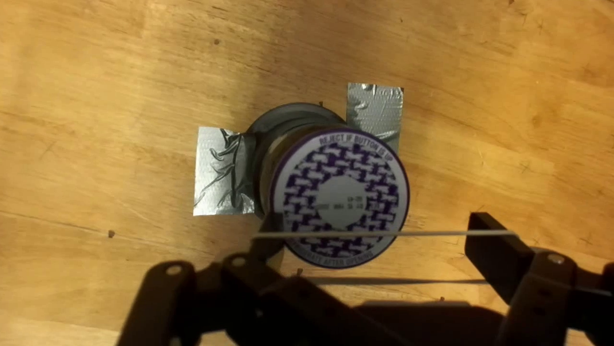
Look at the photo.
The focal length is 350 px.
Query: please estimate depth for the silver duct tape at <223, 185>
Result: That's 28.2 centimeters.
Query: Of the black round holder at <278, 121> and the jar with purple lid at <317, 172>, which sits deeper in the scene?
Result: The black round holder is further away.
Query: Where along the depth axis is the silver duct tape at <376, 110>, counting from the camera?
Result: Around 29.5 centimeters.
